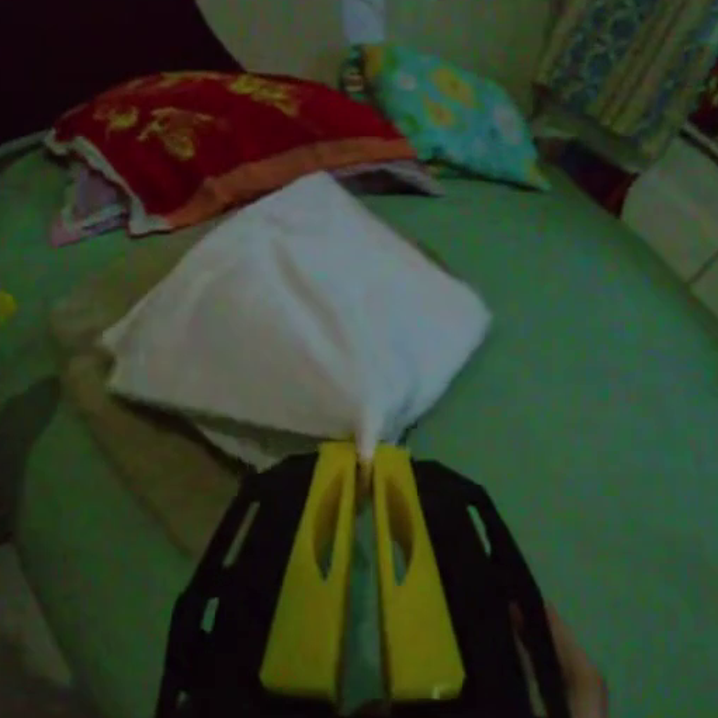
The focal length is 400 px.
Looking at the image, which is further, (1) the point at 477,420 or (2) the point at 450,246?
(2) the point at 450,246

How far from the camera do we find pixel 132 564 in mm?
305

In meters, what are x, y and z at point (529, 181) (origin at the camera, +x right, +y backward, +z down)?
(0.631, -1.409, -0.712)

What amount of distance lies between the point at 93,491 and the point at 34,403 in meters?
0.155

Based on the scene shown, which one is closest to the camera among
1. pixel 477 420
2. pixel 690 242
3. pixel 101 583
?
pixel 101 583

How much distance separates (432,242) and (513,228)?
0.373 m

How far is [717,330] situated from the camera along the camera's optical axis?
1305 millimetres

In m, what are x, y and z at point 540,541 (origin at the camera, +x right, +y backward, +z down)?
(0.210, -0.385, 0.199)

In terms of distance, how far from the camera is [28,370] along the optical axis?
0.419 m

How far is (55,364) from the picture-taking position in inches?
16.89

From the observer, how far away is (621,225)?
1.725 m

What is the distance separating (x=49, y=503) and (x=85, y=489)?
0.044m

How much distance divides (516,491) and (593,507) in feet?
0.403

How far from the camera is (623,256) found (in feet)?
4.313

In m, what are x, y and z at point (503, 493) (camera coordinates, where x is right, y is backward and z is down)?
(0.171, -0.423, 0.152)

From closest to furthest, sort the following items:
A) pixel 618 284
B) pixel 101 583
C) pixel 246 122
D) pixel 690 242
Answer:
1. pixel 101 583
2. pixel 246 122
3. pixel 618 284
4. pixel 690 242

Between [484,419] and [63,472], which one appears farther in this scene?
[484,419]

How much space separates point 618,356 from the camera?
2.425 feet

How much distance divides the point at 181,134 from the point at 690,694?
4.046ft

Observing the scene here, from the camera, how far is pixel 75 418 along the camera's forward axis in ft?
1.285

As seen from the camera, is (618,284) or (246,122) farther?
(618,284)

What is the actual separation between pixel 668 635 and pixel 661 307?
1131 millimetres

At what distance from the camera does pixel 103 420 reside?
37.4 cm
